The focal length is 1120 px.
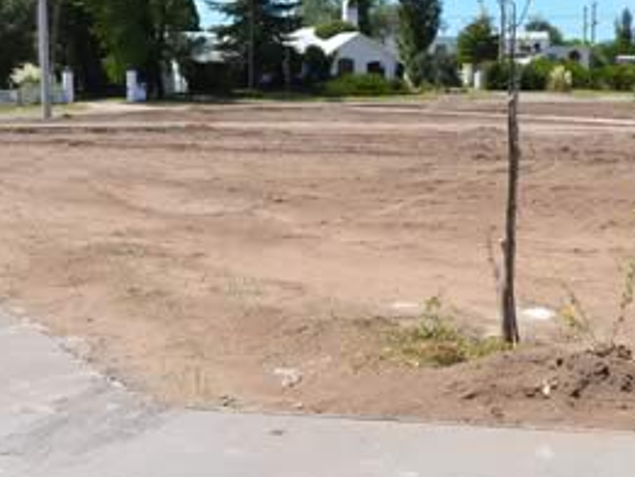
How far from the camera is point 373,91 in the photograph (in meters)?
71.5

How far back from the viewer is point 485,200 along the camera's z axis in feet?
62.3

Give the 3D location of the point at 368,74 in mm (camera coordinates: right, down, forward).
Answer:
(3504, -10995, 76118)

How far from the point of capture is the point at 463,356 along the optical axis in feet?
24.6

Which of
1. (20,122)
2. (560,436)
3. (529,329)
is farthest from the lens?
(20,122)

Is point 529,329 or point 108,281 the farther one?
point 108,281

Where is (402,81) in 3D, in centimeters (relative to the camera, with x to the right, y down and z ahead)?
(592, -1079, 7778)

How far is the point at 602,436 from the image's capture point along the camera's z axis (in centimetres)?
553

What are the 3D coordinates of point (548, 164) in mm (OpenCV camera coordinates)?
(4999, -1617, 23971)

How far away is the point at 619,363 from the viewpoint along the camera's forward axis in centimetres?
667

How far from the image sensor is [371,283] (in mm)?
11376

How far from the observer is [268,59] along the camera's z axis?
73247 millimetres

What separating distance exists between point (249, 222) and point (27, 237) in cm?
333

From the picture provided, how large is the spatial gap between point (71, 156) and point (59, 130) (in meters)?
10.2

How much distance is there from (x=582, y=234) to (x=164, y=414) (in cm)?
1035

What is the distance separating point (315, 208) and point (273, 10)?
56.3 metres

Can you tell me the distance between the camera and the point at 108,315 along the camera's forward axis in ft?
31.7

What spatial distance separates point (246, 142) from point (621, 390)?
1029 inches

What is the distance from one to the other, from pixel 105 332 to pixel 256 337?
1.19 m

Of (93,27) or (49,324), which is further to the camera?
(93,27)

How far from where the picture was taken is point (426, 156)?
87.2 ft

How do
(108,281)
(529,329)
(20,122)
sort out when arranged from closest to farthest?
1. (529,329)
2. (108,281)
3. (20,122)

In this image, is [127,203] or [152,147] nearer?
[127,203]
